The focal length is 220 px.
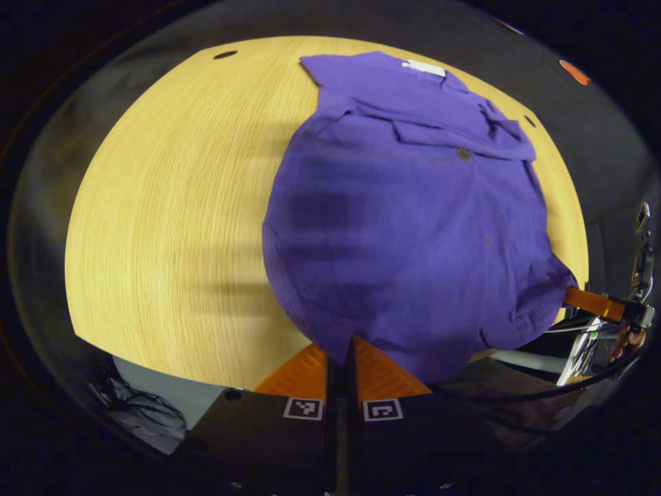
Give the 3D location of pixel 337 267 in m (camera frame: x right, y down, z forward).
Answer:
(0.006, 0.020, 0.200)

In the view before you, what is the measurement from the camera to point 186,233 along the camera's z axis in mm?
196

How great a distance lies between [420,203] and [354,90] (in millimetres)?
193

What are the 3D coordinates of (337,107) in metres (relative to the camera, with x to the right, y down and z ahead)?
(0.006, -0.192, 0.213)

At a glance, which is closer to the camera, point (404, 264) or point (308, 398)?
point (308, 398)

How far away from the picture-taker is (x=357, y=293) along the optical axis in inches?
7.69

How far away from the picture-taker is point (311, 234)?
19.9 centimetres

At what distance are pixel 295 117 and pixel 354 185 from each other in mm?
125

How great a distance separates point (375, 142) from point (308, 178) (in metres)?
0.090

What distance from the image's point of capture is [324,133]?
217mm

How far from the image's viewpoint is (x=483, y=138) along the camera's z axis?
241 mm

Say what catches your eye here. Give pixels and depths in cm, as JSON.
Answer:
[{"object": "purple shirt", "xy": [410, 226], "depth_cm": 21.3}, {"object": "wooden bench", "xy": [175, 226], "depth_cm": 19.6}]

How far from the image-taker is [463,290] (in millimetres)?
204

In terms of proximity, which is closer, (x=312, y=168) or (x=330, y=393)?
(x=330, y=393)

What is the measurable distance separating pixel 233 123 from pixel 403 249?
26.4cm

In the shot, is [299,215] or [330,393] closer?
[330,393]

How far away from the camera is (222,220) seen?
20.1 centimetres

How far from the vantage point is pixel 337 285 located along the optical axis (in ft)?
0.643
